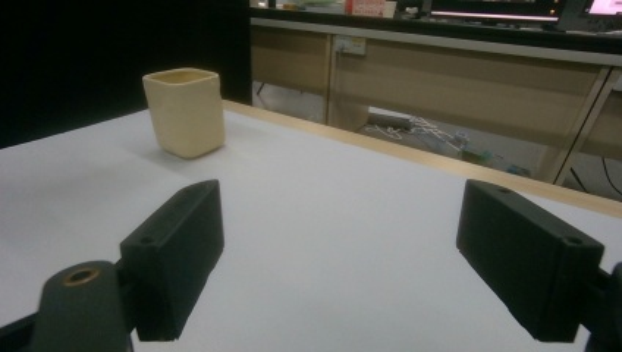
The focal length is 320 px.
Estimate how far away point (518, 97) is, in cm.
133.1
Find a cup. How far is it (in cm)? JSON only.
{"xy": [184, 110], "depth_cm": 41.2}
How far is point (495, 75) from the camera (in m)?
1.343
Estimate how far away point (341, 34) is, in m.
1.579
